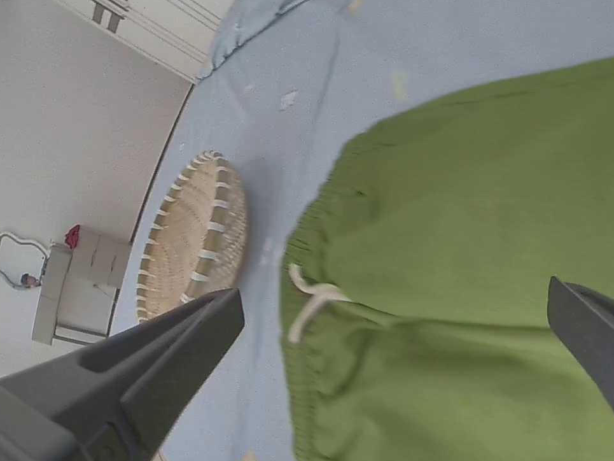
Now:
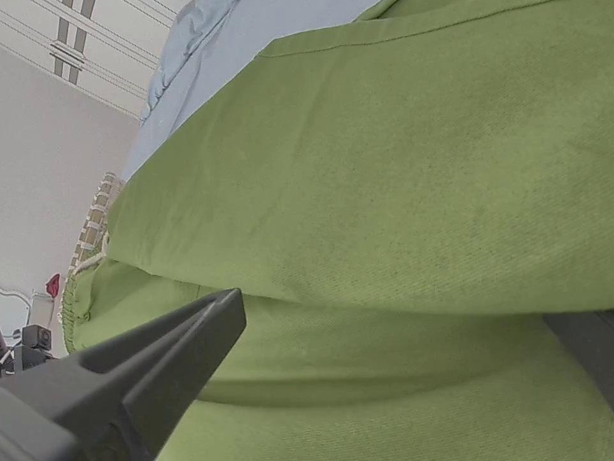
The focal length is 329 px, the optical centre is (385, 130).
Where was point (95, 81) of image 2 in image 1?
[138, 32]
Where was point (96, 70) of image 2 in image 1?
[140, 21]
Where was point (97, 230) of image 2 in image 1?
[223, 234]
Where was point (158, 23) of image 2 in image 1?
out of view
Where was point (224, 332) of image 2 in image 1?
on the gripper
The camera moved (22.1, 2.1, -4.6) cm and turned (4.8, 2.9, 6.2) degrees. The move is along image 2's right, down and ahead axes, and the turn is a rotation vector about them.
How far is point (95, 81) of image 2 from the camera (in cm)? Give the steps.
In image 1: (138, 32)
Lens distortion: too large to triangulate
Depth by eye ≈ 171.0 cm
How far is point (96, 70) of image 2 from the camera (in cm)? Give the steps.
In image 1: (140, 21)
Lens distortion: too large to triangulate
Depth by eye ≈ 163.1 cm
